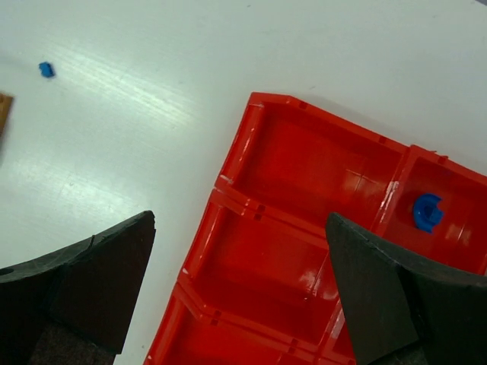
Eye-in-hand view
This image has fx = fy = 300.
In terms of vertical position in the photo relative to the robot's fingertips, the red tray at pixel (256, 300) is further down.
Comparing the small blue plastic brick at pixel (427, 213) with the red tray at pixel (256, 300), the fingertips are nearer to the red tray.
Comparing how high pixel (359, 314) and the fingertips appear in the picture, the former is lower.
